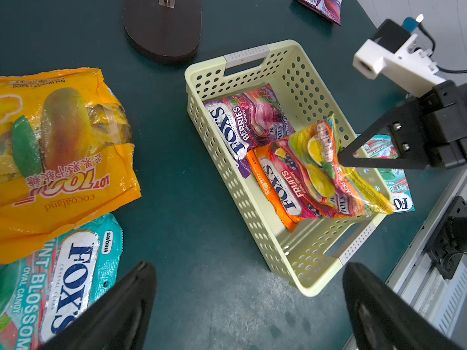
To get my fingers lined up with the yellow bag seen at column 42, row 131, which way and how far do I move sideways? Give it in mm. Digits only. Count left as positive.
208
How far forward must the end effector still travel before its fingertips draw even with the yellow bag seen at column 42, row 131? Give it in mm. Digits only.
136
